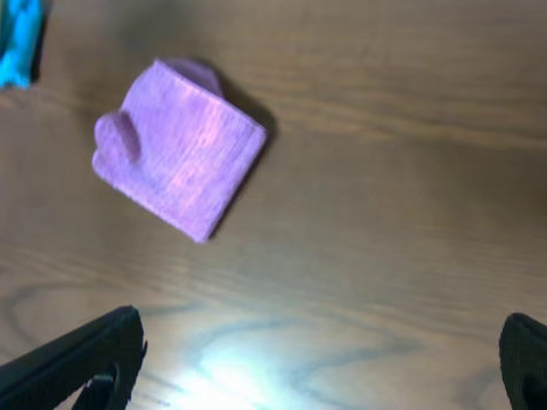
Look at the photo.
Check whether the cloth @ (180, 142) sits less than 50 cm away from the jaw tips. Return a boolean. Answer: True
